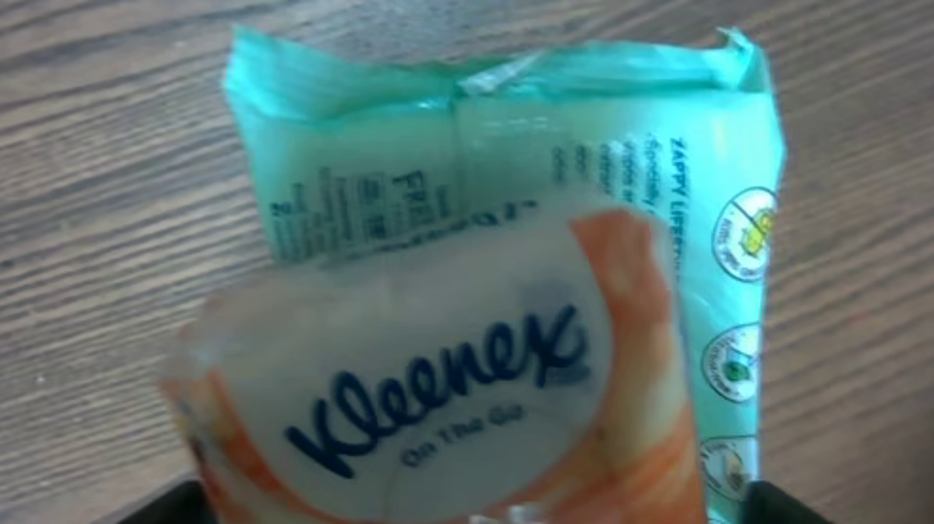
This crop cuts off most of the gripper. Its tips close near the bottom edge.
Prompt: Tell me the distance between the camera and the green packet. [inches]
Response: Looks like 3.1 inches.

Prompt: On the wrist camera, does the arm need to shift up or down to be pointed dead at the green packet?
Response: Go up to aim at the green packet.

